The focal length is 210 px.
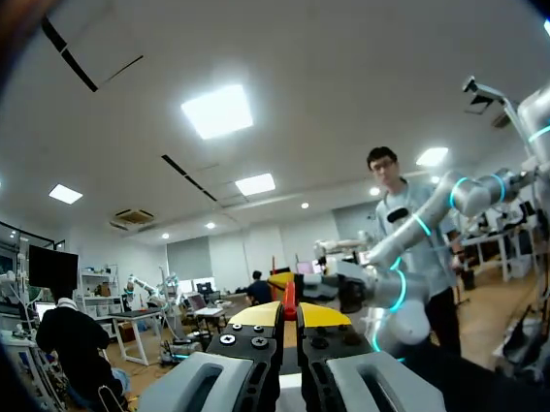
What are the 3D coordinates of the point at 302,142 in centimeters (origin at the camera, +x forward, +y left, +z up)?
(260.6, -34.6, 83.3)

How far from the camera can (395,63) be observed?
1.376m

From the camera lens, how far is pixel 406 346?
0.883ft

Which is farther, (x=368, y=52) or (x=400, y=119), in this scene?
(x=400, y=119)

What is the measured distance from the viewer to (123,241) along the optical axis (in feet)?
13.816

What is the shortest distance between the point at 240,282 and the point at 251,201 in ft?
7.072

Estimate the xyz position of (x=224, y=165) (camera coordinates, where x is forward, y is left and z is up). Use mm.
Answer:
(2770, 705, 567)

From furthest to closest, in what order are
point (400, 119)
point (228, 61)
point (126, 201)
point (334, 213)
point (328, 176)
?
1. point (334, 213)
2. point (328, 176)
3. point (126, 201)
4. point (400, 119)
5. point (228, 61)

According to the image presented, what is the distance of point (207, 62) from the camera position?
4.096ft

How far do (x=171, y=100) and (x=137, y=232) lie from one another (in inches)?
151.64

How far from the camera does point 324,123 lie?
2282 millimetres

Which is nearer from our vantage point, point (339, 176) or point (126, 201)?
point (126, 201)

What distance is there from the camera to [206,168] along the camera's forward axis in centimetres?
272.1

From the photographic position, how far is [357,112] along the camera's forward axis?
2.127 m

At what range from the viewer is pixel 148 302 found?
3962 millimetres

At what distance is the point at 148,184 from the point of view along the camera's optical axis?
2663 millimetres

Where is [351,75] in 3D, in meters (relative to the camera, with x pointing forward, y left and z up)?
(1.571, -0.693, 1.264)

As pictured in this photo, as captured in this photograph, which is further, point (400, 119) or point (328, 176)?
point (328, 176)

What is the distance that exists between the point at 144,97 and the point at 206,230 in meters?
4.033

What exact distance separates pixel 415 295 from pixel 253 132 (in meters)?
2.216

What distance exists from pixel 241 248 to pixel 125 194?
3124 millimetres

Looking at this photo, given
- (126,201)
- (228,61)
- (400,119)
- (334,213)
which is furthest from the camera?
(334,213)

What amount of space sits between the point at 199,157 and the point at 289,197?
213.9 cm
